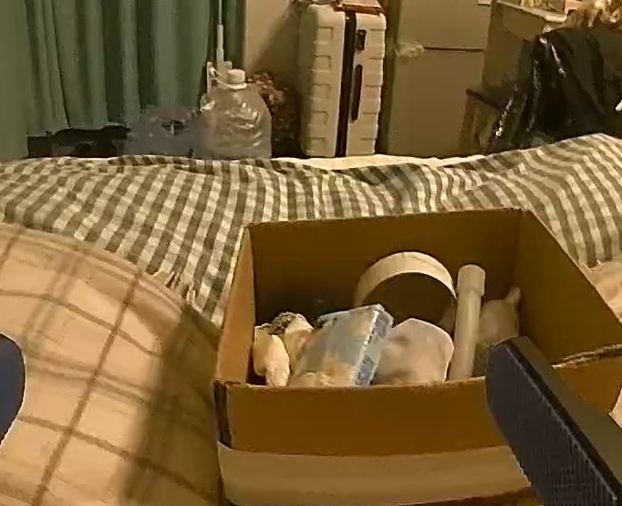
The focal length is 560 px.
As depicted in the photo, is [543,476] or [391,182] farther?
[391,182]

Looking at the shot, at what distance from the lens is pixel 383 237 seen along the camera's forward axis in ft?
1.358

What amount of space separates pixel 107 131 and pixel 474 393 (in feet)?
7.553

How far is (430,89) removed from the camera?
207.6 centimetres

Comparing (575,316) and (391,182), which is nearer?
(575,316)

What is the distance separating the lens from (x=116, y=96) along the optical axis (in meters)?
2.271

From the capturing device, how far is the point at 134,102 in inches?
90.37

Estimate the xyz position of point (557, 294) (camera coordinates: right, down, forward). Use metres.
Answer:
(0.165, 0.031, 0.351)

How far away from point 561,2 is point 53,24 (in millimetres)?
2200

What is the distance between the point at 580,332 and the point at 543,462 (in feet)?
0.839

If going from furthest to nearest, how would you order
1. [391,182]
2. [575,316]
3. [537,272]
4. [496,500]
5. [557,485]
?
[391,182] > [537,272] > [575,316] > [496,500] > [557,485]

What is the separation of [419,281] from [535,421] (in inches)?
11.76

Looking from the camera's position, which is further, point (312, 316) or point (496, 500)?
point (312, 316)

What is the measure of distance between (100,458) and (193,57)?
223.3cm

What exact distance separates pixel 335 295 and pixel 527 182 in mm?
291

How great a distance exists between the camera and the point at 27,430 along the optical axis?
0.845 feet

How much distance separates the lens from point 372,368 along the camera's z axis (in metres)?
0.326

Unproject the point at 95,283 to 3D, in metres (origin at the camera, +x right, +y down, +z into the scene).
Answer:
(-0.150, 0.024, 0.374)

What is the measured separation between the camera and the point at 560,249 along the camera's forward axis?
1.147 ft

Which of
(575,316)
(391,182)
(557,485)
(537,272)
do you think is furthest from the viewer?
(391,182)

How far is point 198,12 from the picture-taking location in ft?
7.091

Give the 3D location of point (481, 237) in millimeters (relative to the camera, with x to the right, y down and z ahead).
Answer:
(131, -9, 418)

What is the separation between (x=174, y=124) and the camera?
2.011m
